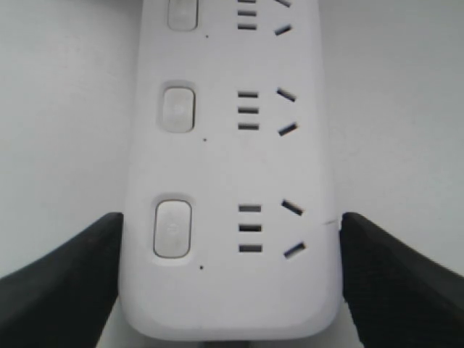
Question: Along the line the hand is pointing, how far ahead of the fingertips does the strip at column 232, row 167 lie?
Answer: 1.1 centimetres.

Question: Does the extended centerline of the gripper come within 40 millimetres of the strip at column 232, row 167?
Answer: Yes.

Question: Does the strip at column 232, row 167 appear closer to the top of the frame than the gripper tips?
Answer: Yes.

